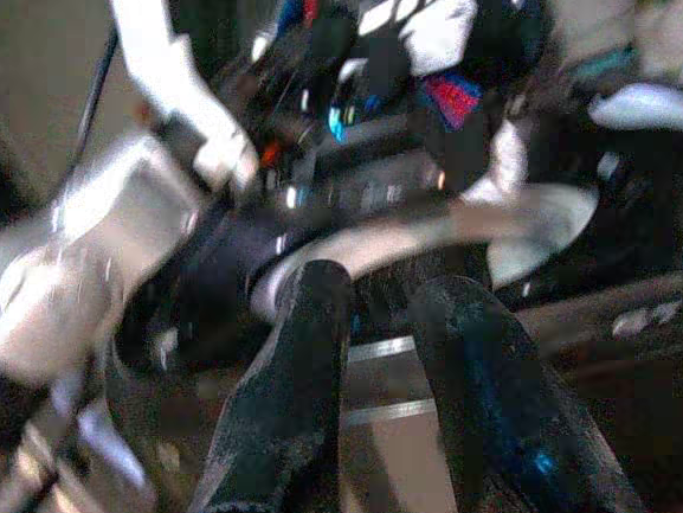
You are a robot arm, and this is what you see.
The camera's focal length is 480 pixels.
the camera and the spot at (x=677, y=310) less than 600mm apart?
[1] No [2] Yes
2
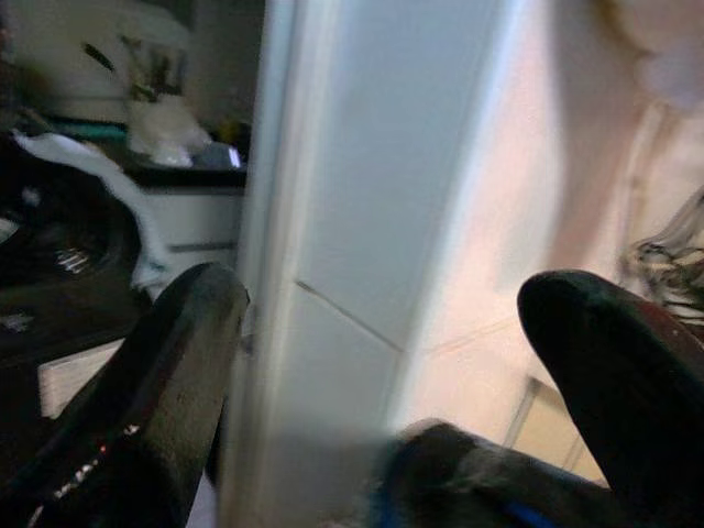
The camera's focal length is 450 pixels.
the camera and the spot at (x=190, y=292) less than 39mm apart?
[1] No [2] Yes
1
